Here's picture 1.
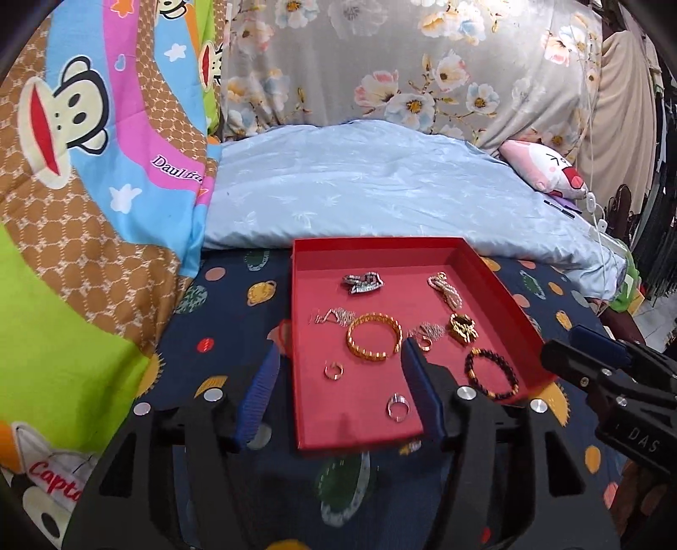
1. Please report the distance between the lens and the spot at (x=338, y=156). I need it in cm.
I'd say 67.7 centimeters.
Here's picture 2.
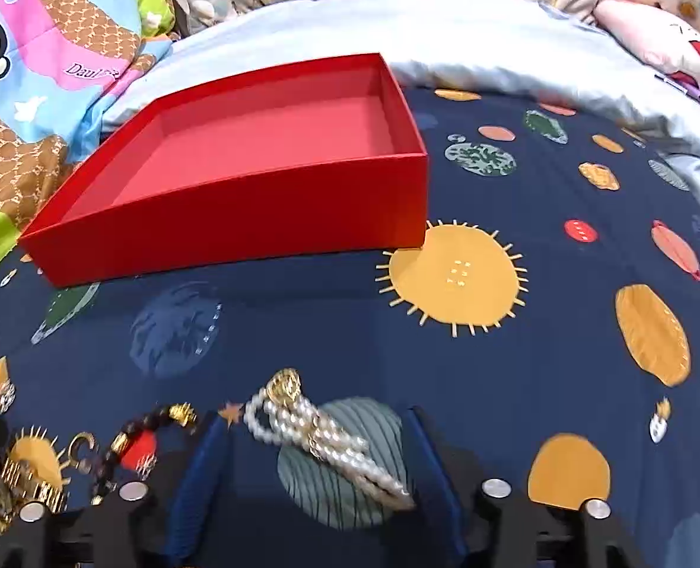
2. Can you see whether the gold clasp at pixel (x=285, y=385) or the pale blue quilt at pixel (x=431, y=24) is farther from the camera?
The pale blue quilt is the farther one.
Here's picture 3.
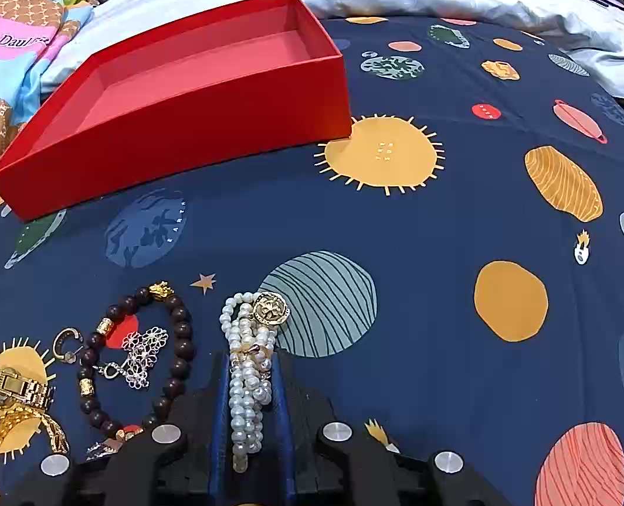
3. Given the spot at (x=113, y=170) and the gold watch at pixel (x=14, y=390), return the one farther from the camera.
I'd go with the spot at (x=113, y=170).
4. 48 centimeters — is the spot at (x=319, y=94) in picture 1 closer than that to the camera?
No.
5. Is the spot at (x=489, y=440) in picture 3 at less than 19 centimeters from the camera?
Yes.
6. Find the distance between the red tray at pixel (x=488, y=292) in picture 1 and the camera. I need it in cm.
Looks like 28.8 centimeters.
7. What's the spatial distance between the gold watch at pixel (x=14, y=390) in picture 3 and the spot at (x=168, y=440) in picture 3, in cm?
The distance is about 11.3 centimeters.
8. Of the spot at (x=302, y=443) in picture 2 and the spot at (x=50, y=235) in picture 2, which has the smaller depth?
the spot at (x=302, y=443) in picture 2
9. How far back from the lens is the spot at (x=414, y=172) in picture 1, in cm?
The camera is 62.1 centimeters from the spot at (x=414, y=172) in picture 1.
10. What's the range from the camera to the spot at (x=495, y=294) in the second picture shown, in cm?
Depth: 15.5 centimeters.
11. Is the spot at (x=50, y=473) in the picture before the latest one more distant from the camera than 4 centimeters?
Yes.
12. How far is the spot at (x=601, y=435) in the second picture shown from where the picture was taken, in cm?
Around 10.6 centimeters.
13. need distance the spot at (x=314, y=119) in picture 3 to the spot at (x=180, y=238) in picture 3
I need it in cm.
It's about 9.5 centimeters.
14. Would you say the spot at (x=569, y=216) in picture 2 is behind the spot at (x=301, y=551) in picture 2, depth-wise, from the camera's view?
Yes.
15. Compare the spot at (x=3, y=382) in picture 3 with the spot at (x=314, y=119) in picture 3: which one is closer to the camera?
I'd say the spot at (x=3, y=382) in picture 3.
